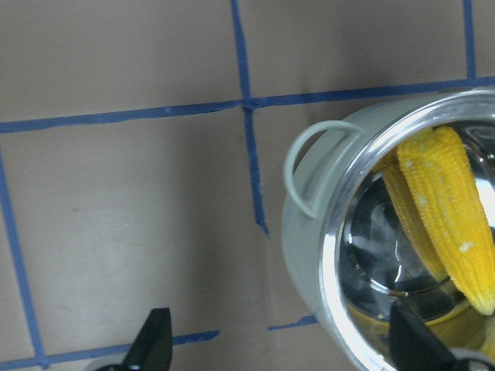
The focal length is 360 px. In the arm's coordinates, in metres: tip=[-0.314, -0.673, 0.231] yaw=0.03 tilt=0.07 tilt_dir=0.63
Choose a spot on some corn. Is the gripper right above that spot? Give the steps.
Corn: at (434, 162)
Where the gripper would land: (250, 223)
Gap right in the image ≈ 0.157 m
Gap up in the image ≈ 0.064 m
Image right, in the arm's axes = (cos(yaw), sin(yaw)) = (cos(0.03), sin(0.03)) = (1.000, 0.030)
Image up, in the arm's axes = (-sin(yaw), cos(yaw)) = (-0.030, 1.000)
Move = gap right × image right + gap up × image up = 0.157 × (1.000, 0.030) + 0.064 × (-0.030, 1.000) = (0.155, 0.069) m
New position = tip + move = (-0.314, -0.673) + (0.155, 0.069) = (-0.159, -0.604) m
Distance to move = √(0.155² + 0.069²) = 0.170 m
Lined up (within 0.02 m)? 0.170 ≥ 0.02, so no
